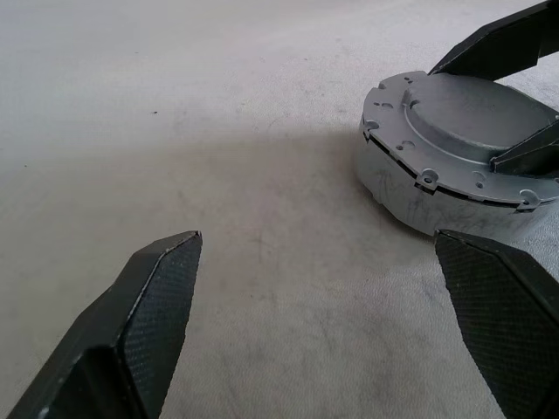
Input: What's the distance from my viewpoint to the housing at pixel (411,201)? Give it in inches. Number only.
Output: 5.3
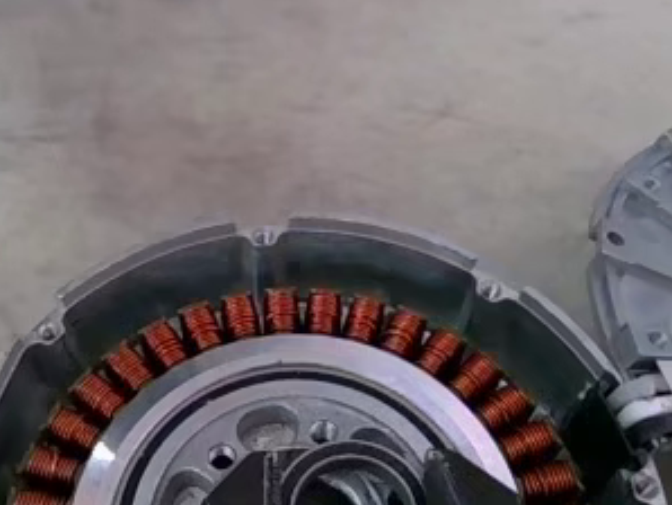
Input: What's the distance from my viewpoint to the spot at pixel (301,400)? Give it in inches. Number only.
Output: 4.3
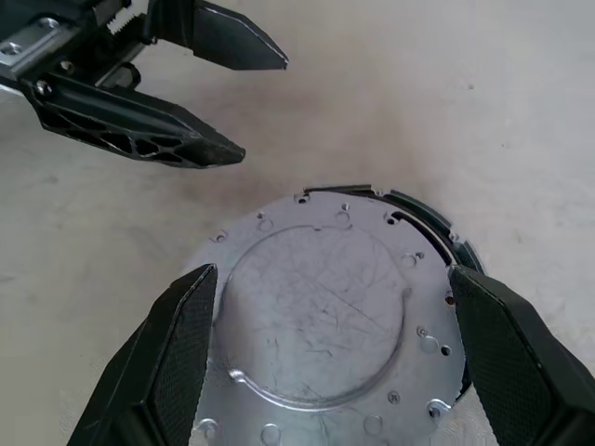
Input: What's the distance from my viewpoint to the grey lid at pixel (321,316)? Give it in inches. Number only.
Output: 3.8
